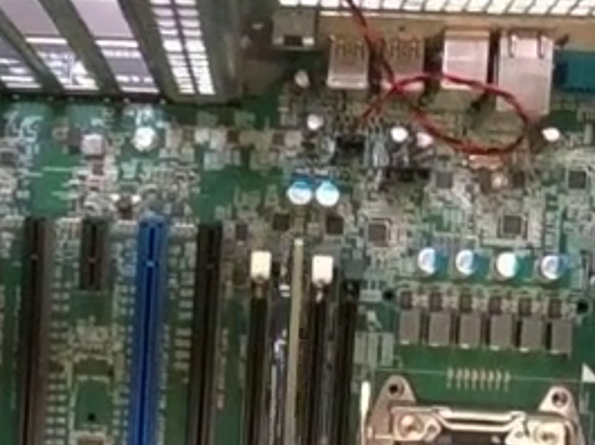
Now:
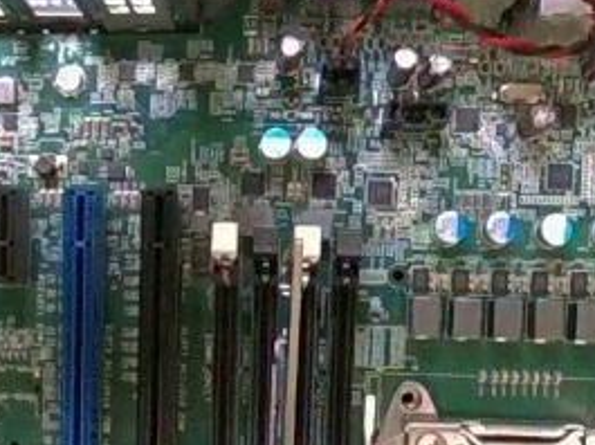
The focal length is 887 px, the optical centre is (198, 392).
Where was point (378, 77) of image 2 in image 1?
[378, 145]
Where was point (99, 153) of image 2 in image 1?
[165, 195]
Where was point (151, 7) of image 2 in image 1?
[212, 89]
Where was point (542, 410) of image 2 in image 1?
[494, 400]
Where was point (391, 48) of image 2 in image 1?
[388, 125]
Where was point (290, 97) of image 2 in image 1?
[311, 158]
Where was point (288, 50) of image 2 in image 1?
[312, 125]
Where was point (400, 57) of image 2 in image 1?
[395, 132]
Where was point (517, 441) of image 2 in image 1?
[475, 423]
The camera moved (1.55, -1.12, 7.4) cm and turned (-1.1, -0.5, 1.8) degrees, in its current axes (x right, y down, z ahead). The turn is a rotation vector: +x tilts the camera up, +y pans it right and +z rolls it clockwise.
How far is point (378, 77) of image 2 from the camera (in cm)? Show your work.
Same point in image 1: (378, 145)
Lens distortion: small
With the camera's turn undone = (378, 145) rotated by (1.1, 0.5, -1.8) degrees = (379, 120)
Shift in y = 120 − 77 = 43 px
Pixels from centre = 120 − 392 = -272 px
Depth = (focal length × move down − pixels from centre × move ahead) / shift = (887 × (-1.12) − (-272) × 7.4) / 43 = (-993.44 − (-2012.8)) / 43 = 1019.36 / 43 = 23.7 cm
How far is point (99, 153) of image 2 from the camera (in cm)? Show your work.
Same point in image 1: (165, 195)
Lens distortion: small
With the camera's turn undone = (165, 195) rotated by (1.1, 0.5, -1.8) degrees = (166, 178)
Shift in x = 166 − 99 = 67 px
Pixels from centre = 166 − 198 = -32 px
Depth = (focal length × move right − pixels from centre × move ahead) / shift = (887 × 1.55 − (-32) × 7.4) / 67 = (1374.85 − (-236.8)) / 67 = 1611.65 / 67 = 24.1 cm
